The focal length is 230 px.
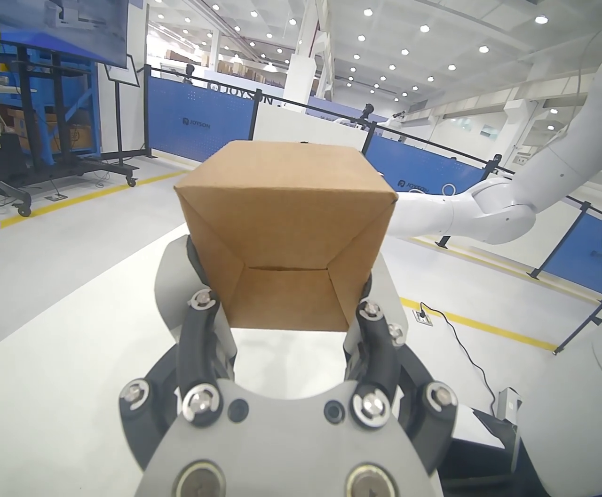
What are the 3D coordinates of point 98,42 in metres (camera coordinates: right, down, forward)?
(-1.474, -1.631, 1.547)

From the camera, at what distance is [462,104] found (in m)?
4.58

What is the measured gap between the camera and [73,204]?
1.67m

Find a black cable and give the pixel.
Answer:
[463,344]

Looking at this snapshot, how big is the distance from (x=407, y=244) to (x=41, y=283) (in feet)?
10.67

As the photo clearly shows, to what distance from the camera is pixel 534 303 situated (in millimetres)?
2199

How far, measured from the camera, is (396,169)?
2705 mm

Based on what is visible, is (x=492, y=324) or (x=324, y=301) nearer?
(x=324, y=301)

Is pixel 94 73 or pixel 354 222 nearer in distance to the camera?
pixel 354 222

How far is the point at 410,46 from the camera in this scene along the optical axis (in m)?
4.45

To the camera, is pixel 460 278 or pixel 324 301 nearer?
pixel 324 301

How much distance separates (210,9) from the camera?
163.38 inches

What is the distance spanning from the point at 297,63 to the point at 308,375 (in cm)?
510.3

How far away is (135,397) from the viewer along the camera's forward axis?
0.07 m

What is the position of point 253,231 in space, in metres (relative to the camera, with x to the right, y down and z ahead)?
(-0.014, -0.009, 0.094)

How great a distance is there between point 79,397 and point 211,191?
1.047 ft

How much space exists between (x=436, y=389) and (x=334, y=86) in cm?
734.0

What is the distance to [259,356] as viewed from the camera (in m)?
0.35
